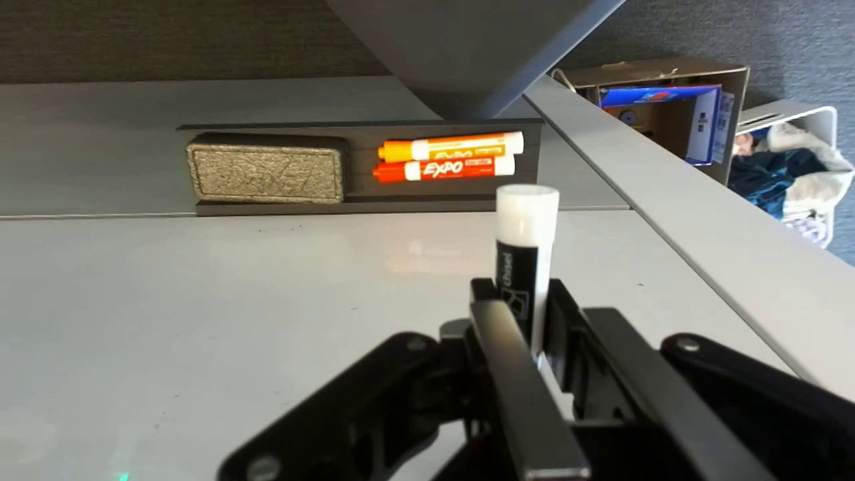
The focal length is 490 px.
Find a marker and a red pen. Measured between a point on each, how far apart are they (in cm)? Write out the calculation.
Marker: pixel (526, 202), depth ≈ 13.9 cm
Red pen: pixel (414, 171), depth ≈ 42.4 cm
Difference in the image plane ≈ 6.5 cm
Depth difference = 42.4 − 13.9 = 28.5 cm
Distance = √(difference in the image plane² + depth difference²) = √(6.5² + 28.5²) = 29.2 cm
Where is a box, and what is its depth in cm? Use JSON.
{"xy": [666, 119], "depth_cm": 120.7}
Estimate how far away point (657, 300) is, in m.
0.310
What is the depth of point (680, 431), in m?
0.083
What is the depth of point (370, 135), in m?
0.417
